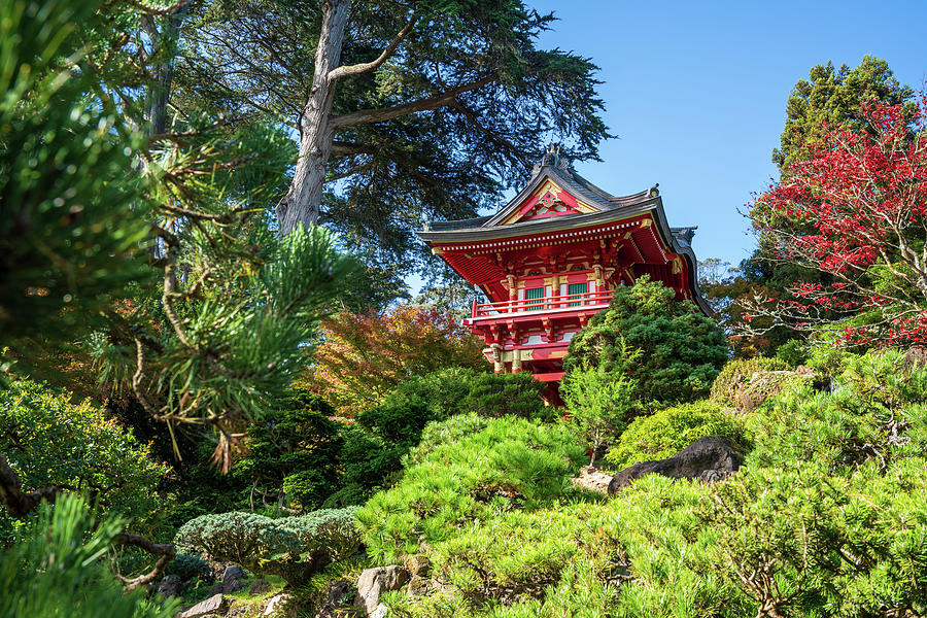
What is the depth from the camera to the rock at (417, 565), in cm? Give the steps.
Opposite edges: (403, 565), (430, 565)
Physical span parallel to the image plane ≈ 21.3 cm
Span in the image = 430 − 403 = 27 px
Focal length ≈ 570 px
Distance = focal length × physical span / span in the image = 570 × 21.3 / 27 = 449.7 cm
